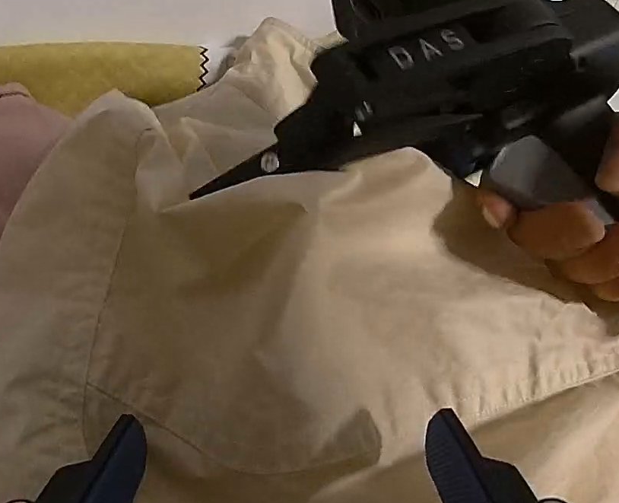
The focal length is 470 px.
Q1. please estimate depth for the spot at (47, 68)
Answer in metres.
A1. 0.268

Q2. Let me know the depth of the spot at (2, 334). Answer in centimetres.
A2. 11.3

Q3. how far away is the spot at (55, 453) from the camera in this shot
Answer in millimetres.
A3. 101

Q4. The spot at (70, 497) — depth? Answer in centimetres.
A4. 7.2

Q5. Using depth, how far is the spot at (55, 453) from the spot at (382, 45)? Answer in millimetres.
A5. 136

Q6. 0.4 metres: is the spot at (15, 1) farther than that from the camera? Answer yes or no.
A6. No

